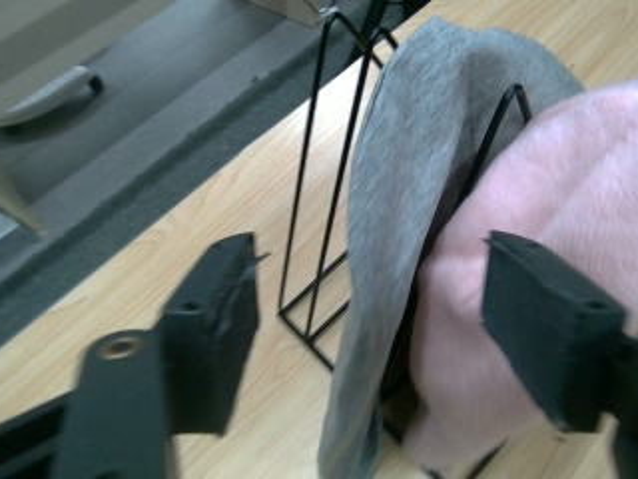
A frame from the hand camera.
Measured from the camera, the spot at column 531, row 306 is 79 mm away.
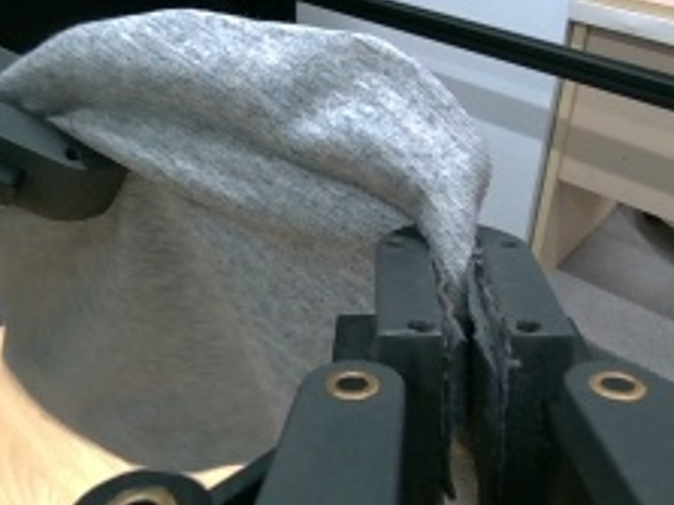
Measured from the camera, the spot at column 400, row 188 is 103 mm away.
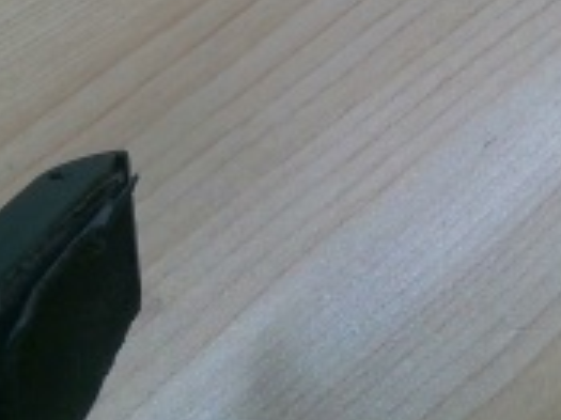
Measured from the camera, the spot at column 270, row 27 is 183 mm away.
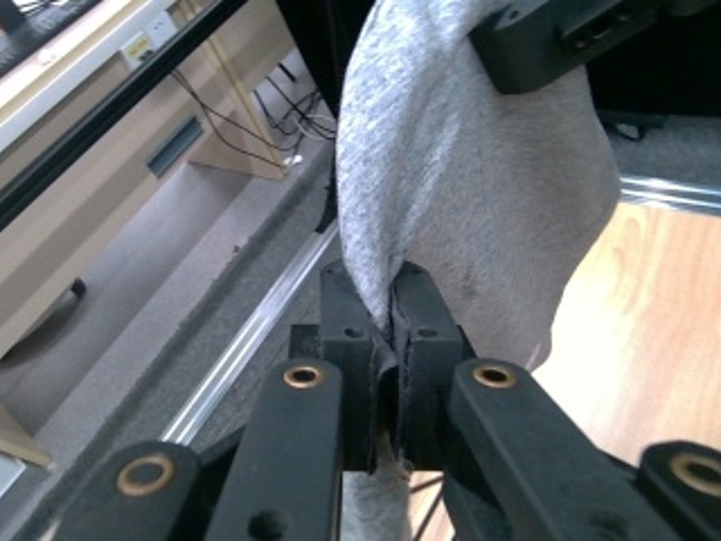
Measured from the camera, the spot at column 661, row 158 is 1298 mm away.
